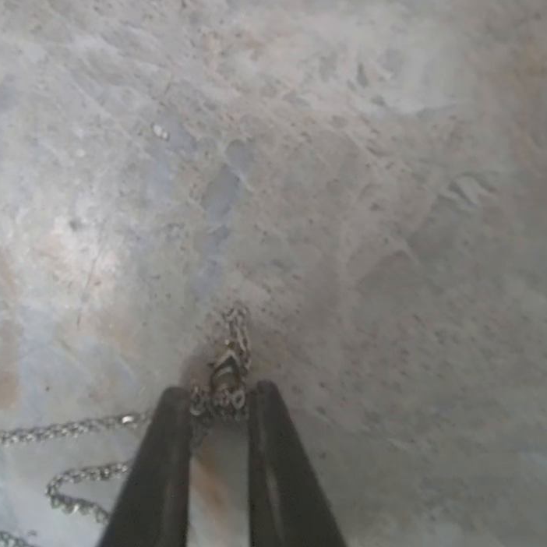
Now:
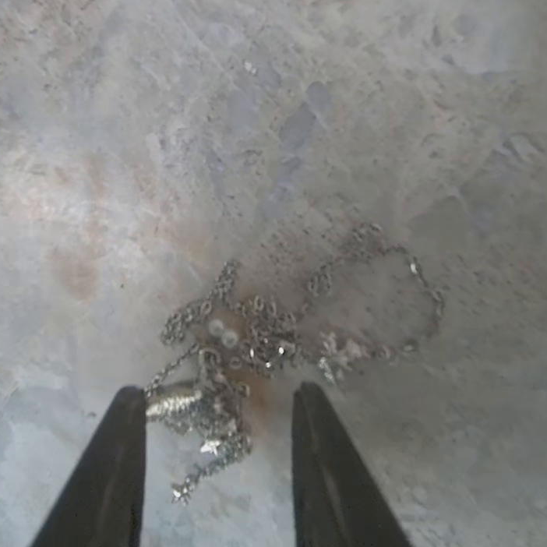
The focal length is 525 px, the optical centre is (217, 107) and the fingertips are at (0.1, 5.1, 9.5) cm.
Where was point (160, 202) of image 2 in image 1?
[79, 291]
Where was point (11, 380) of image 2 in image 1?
out of view
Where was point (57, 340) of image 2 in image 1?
out of view
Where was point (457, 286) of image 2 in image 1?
[416, 349]
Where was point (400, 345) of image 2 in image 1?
[362, 421]
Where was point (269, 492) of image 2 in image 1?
out of view
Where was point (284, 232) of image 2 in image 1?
[219, 310]
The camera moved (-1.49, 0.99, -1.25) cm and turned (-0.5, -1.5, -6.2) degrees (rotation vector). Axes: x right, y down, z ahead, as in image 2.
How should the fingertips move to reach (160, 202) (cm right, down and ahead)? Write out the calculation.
Match in image 1: (79, 291)
Lens distortion: small
With the camera's turn undone = (79, 291) rotated by (0.5, 1.5, 6.2) degrees = (75, 270)
Parallax in x = 75 - 160 = -85 px
Pixels from centre = 75 - 217 = -142 px
Depth = (focal length * move right - pixels from centre * move ahead) / parallax = (525 * (-1.49) - (-142) * (-1.25)) / (-85) = (-782.25 - 177.5) / (-85) = -959.75 / (-85) = 11.3 cm
Right of the camera = (x - centre x) * depth / focal length = (160 - 217) * 11.3 / 525 = -1.2 cm
Down from the camera = (y - centre y) * depth / focal length = (202 - 107) * 11.3 / 525 = 2.0 cm
From the fingertips = (right, down, depth) - fingertips = (-1.2, 2.0, 11.3) - (0.1, 5.1, 9.5) = (-1.3, -3.1, 1.8) cm
Between the fingers? no
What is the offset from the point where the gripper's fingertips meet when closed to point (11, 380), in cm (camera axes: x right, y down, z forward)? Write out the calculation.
Match in image 1: out of view, so can't triangulate
Estimated depth ~ 12.5 cm
Right of the camera ~ -4.9 cm
Down from the camera ~ 6.0 cm
From the fingertips = (right, down, depth) - fingertips = (-4.9, 6.0, 12.5) - (0.1, 5.1, 9.5) = (-5.0, 0.9, 3.0) cm
Between the fingers? no
